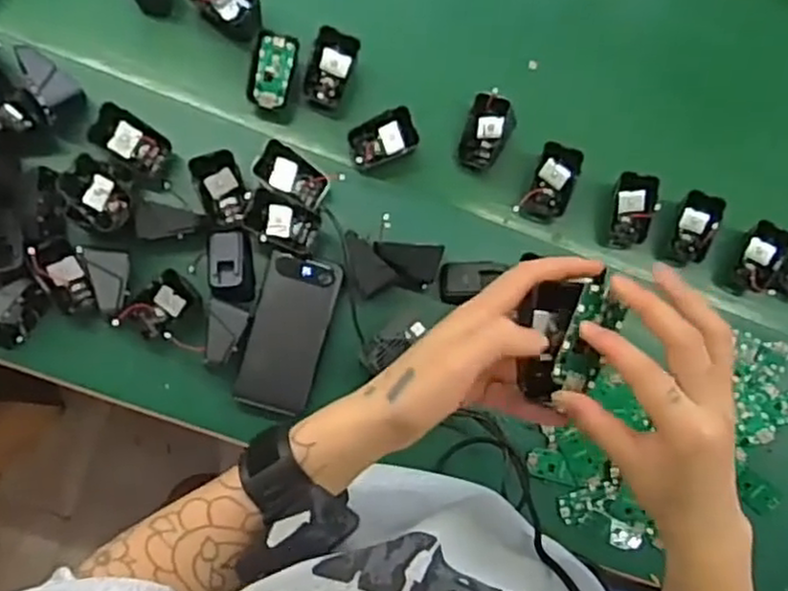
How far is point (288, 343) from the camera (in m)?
0.691
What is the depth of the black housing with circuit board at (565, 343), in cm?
42.1
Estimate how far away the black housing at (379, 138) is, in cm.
72.2
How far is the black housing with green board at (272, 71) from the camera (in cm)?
71.5
